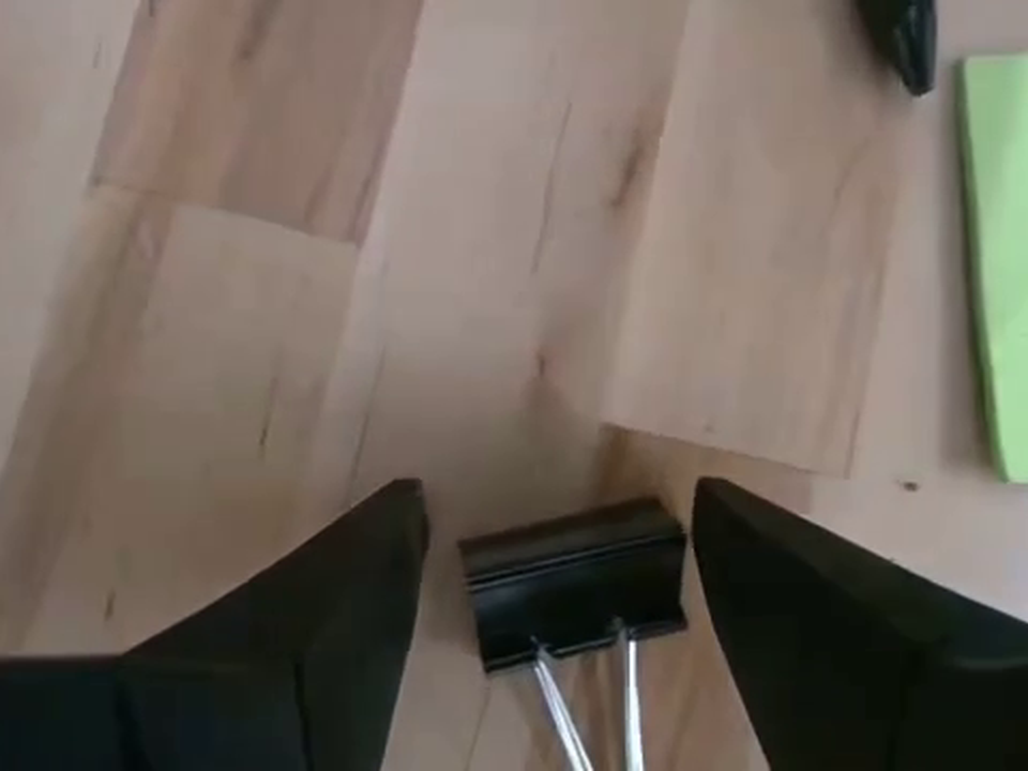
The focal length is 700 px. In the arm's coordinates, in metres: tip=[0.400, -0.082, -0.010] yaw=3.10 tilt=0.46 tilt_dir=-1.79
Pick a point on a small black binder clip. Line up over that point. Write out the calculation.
Small black binder clip: pixel (575, 579)
Spot straight below the gripper: (568, 503)
Offset right in the picture ≈ 0.000 m
Offset up in the picture ≈ -0.011 m
Picture right, in the arm's axes = (cos(yaw), sin(yaw)) = (cos(3.10), sin(3.10)) = (-0.999, 0.042)
Picture up, in the arm's axes = (-sin(yaw), cos(yaw)) = (-0.042, -0.999)
Move = offset right · picture right + offset up · picture up = 0.000 · (-0.999, 0.042) + (-0.011) · (-0.042, -0.999) = (0.000, 0.011) m
Goal = tip + move = (0.400, -0.082) + (0.000, 0.011) = (0.400, -0.071) m
Distance to move = √(0.000² + 0.011²) = 0.011 m
Already lined up (within 0.02 m)? 0.011 < 0.02, so yes
